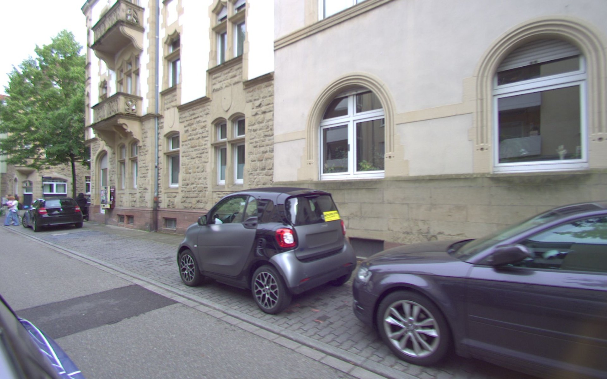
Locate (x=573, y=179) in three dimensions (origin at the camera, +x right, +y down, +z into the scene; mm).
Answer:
(3827, -117, 4400)

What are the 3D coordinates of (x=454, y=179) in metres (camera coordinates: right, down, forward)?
(2.66, -0.15, 5.40)

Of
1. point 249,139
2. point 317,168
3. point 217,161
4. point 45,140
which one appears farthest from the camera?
point 45,140

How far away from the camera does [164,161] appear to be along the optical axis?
487 inches

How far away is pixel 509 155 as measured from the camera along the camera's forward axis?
5192 mm

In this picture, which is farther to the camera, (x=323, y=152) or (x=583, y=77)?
(x=323, y=152)

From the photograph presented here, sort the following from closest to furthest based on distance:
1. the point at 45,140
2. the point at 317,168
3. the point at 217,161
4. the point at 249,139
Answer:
the point at 317,168 → the point at 249,139 → the point at 217,161 → the point at 45,140

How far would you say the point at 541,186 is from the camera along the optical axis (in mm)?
4627

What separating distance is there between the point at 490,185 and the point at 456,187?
488 mm

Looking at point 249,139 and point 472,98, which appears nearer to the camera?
point 472,98

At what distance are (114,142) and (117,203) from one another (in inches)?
111

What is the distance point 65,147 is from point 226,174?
1952 centimetres

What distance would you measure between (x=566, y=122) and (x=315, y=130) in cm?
595

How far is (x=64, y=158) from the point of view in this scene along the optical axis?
2692 centimetres

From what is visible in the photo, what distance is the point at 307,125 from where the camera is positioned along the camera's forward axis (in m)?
7.57

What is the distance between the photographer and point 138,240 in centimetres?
983

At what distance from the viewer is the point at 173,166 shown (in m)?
12.6

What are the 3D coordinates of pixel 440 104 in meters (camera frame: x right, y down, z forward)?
(2.52, -1.46, 5.59)

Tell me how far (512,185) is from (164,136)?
1163cm

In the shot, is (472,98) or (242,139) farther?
(242,139)

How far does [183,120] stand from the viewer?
1136 cm

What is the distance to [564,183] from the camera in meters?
4.43

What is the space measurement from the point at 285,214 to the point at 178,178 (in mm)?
9491
